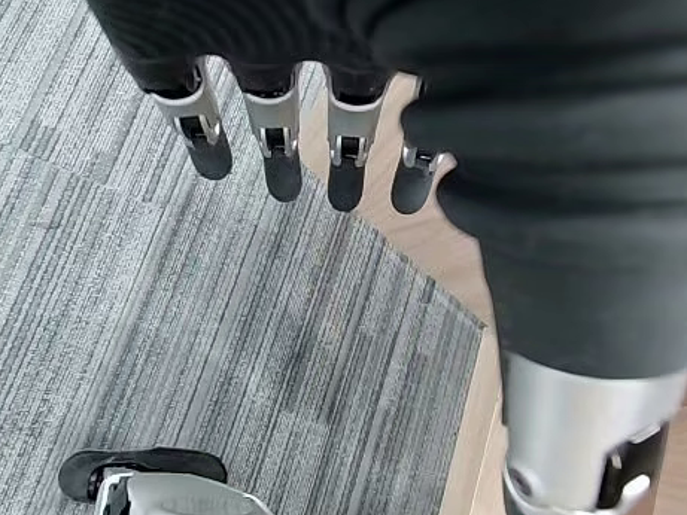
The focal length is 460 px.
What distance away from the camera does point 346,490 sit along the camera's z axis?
0.605 metres

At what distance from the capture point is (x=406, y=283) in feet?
2.278

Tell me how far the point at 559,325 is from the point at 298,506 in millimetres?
611

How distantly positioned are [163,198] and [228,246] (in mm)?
98

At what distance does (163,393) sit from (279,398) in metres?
0.147

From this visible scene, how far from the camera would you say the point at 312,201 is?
657 millimetres

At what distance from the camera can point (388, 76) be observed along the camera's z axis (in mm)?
134

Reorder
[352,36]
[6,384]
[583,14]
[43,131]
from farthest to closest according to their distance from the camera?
1. [43,131]
2. [6,384]
3. [352,36]
4. [583,14]

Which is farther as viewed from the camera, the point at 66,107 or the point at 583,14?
the point at 66,107

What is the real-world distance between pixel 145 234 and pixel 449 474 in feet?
1.779

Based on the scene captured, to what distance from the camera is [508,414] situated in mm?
77

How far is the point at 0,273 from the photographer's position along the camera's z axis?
1.628 feet

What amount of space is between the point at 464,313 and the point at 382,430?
0.732 feet

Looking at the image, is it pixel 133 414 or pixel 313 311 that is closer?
pixel 133 414

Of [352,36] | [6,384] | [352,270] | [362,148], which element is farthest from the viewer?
[352,270]

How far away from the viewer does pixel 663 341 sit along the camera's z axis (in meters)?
0.059

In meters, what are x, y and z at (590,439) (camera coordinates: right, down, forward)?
(0.037, 0.027, 0.069)

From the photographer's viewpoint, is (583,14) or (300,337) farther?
(300,337)

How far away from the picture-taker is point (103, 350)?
520mm

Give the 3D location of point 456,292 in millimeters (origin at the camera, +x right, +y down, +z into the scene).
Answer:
(165, 53, 692)

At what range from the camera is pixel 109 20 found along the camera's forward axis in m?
0.086

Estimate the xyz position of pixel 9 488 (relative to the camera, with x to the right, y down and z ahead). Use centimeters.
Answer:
(-36.3, 25.1, 45.8)

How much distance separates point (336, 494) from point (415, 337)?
25.0cm
